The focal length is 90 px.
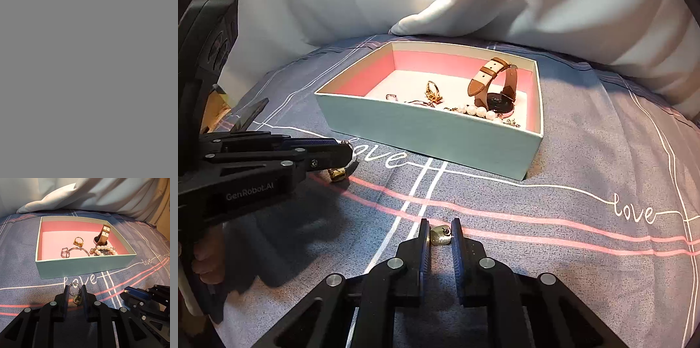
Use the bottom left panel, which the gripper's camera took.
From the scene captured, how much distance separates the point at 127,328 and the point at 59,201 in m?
0.34

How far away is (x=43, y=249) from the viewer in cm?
17.3

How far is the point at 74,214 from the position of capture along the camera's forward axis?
1.052ft

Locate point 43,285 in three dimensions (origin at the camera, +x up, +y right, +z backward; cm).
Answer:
(-3.6, -6.7, -12.5)

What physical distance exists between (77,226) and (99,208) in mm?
200

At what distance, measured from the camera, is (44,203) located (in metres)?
0.22

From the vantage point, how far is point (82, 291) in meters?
0.11

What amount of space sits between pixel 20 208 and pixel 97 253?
0.40 m

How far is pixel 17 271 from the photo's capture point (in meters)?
0.13

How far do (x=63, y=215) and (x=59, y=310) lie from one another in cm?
33.1

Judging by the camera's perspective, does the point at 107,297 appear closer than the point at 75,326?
No

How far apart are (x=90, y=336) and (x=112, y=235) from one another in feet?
0.83

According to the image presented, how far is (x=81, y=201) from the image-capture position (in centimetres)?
29.5

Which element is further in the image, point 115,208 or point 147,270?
point 115,208

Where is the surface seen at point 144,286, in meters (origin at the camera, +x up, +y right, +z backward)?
(-0.058, 0.155, -0.175)

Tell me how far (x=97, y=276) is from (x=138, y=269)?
0.13m

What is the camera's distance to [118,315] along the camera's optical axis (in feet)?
0.22

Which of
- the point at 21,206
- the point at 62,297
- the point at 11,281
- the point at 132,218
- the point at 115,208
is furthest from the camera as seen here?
the point at 132,218

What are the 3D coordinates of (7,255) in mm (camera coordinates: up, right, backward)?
(20, -180, -141)

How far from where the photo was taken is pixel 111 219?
0.37 metres

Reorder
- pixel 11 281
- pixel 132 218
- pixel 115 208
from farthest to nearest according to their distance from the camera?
pixel 132 218 → pixel 115 208 → pixel 11 281

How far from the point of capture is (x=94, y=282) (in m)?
0.16

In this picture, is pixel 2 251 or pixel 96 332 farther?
pixel 2 251
